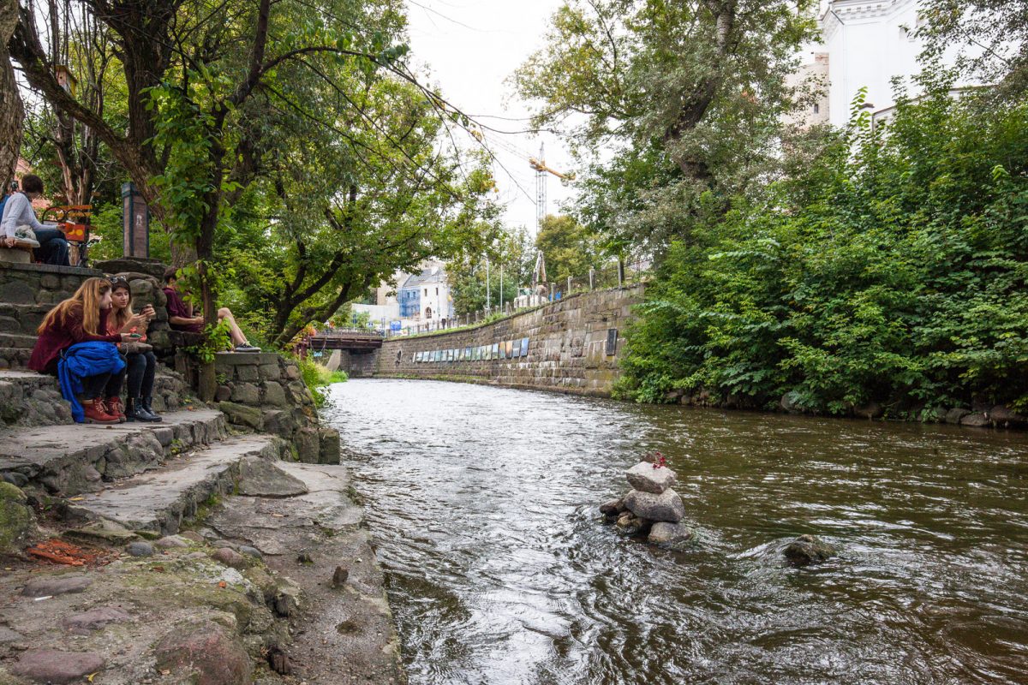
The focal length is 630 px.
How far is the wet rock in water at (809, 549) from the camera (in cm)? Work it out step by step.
Opposite edges: (784, 556), (834, 547)
True span: about 32.5 cm
Span in pixels = sqrt((834 - 784)^2 + (556 - 547)^2) = 51 px
Depth = focal length * true span / span in pixels = 630 * 32.5 / 51 = 401.5 cm
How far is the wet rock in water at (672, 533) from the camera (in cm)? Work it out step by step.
Opposite edges: (647, 534), (691, 535)
True span: about 31.4 cm
Span in pixels = sqrt((691 - 647)^2 + (535 - 534)^2) = 44 px
Depth = focal length * true span / span in pixels = 630 * 31.4 / 44 = 449.6 cm
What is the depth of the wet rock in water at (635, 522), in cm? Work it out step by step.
Opposite edges: (616, 519), (648, 532)
True span: about 26.3 cm
Span in pixels = sqrt((648 - 616)^2 + (532 - 519)^2) = 35 px
Depth = focal length * true span / span in pixels = 630 * 26.3 / 35 = 473.4 cm
